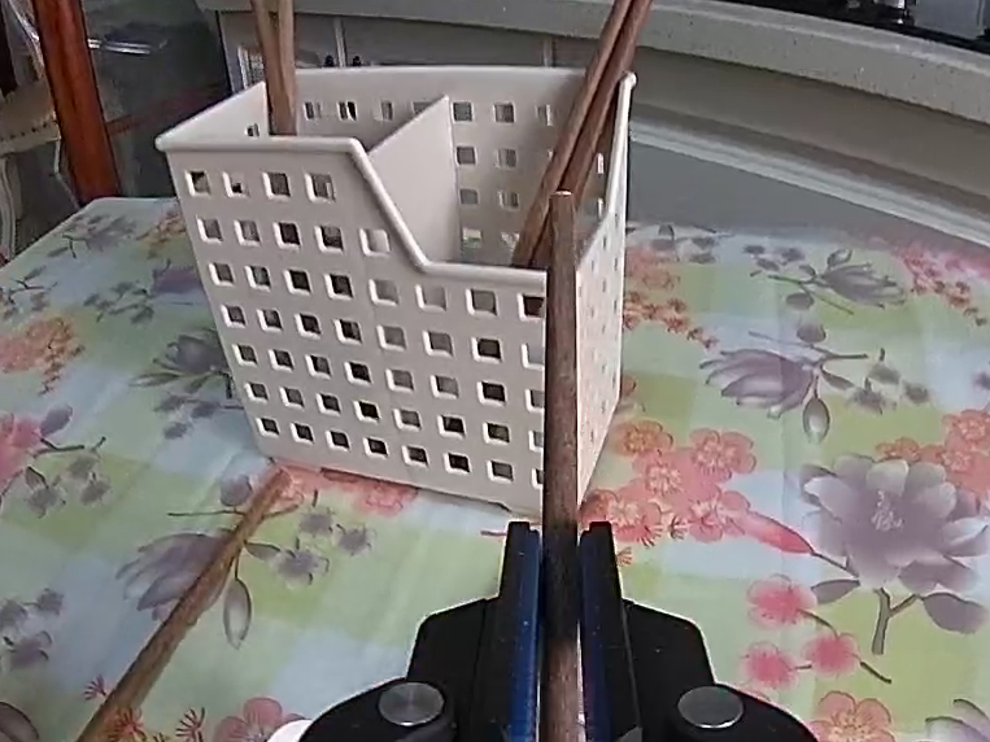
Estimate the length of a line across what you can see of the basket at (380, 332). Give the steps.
Actual size ~ 16.0 cm
Opposite edges: (334, 468), (372, 69)
Size in pixels = sqrt((372 - 334)**2 + (468 - 69)**2) = 401 px
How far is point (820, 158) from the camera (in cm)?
66.7
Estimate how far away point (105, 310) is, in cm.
44.8
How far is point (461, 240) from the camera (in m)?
0.325
